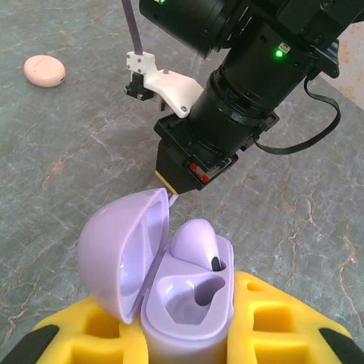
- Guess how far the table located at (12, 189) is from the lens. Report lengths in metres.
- The depth is 0.293 m.
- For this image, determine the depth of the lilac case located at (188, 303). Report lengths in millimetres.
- The depth is 71 mm.
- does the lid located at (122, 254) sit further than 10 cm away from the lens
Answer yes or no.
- no
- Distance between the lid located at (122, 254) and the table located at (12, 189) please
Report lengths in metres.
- Straight line: 0.282 m.
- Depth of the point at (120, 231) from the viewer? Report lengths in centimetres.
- Around 6.4 cm.
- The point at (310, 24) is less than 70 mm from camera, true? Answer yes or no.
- no
